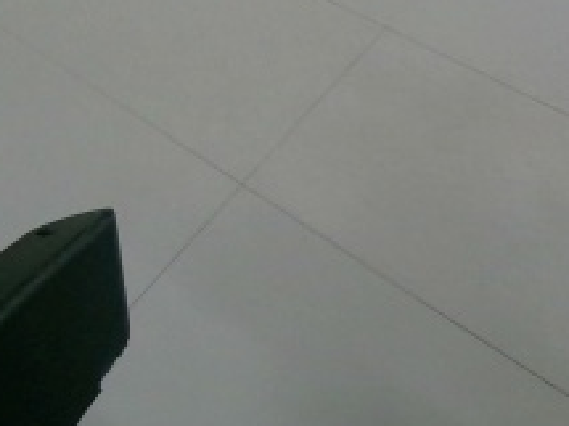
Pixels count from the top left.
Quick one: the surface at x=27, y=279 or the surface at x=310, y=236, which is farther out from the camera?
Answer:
the surface at x=310, y=236
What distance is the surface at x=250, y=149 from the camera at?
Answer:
22 centimetres
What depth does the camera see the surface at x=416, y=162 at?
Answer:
21 centimetres
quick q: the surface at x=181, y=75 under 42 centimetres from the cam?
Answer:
yes
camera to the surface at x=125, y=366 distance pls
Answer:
19 centimetres
